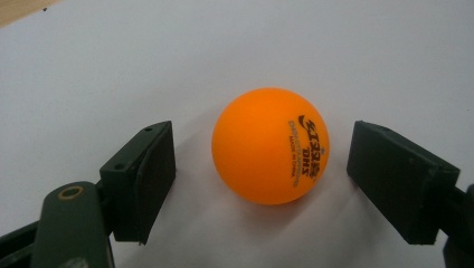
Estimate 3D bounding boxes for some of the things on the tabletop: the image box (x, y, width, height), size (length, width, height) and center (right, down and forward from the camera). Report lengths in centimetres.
- orange ping pong ball: [212, 87, 118, 117], [3.4, 3.3, 3.8], [1.0, 0.8, 8.6] cm

